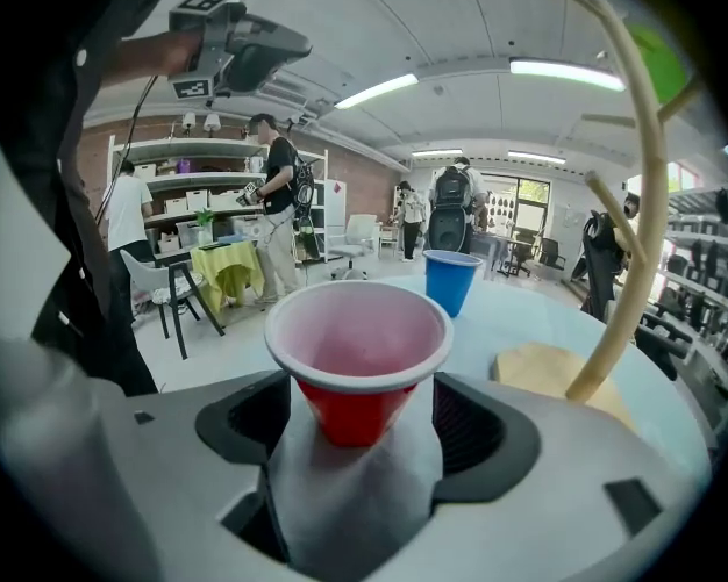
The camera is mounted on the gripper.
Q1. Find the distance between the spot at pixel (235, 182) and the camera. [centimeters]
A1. It's about 192 centimeters away.

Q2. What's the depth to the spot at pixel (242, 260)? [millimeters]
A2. It's about 1148 millimeters away.

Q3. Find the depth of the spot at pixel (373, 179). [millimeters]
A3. Roughly 4489 millimeters from the viewpoint.

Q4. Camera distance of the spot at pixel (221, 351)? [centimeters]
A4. About 100 centimeters from the camera.

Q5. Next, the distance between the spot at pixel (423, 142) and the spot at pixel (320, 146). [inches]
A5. My estimate is 90 inches.

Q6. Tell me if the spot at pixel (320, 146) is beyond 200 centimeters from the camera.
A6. Yes

